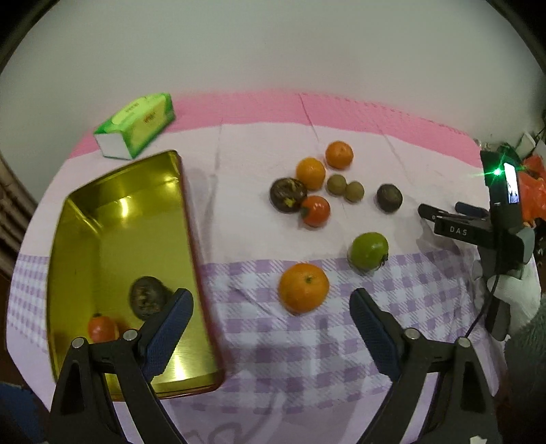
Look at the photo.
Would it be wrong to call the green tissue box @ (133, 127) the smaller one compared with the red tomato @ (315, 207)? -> yes
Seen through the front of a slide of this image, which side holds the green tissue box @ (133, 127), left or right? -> left
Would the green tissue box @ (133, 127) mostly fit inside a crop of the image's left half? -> yes
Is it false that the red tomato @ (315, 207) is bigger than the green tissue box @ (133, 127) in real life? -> yes
